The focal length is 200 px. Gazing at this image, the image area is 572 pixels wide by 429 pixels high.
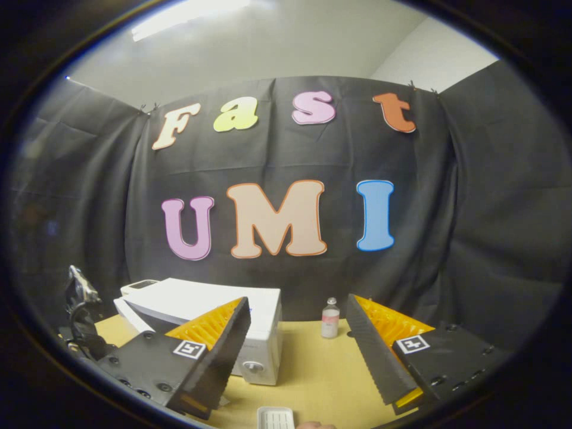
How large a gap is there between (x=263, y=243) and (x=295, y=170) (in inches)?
13.41

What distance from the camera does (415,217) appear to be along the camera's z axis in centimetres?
64.1

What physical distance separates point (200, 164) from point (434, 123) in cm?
112.8

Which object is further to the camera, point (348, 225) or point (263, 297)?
point (348, 225)

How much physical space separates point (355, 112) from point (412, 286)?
0.909m

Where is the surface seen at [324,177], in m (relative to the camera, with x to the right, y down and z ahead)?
(0.144, -0.160, 0.699)

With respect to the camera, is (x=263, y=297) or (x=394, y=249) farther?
(x=394, y=249)

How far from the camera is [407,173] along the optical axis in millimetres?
652

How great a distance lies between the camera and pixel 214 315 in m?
0.112

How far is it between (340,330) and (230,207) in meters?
0.711

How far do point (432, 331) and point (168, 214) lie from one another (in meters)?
0.946

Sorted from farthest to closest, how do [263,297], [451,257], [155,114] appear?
[155,114], [451,257], [263,297]

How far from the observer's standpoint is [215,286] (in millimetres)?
551

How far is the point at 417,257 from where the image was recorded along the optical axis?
644 millimetres

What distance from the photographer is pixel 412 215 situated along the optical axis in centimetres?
64.7

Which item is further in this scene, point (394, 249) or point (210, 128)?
point (210, 128)

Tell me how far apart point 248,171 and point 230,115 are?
37.1 cm

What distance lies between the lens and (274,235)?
707mm

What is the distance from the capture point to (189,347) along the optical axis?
0.063 metres

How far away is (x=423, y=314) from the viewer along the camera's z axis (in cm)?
63.4

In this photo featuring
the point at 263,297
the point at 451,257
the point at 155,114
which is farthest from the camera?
the point at 155,114

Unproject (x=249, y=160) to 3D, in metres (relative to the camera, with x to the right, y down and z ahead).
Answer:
(-0.148, -0.248, 0.739)

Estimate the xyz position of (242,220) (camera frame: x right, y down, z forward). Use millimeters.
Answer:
(-167, 24, 724)
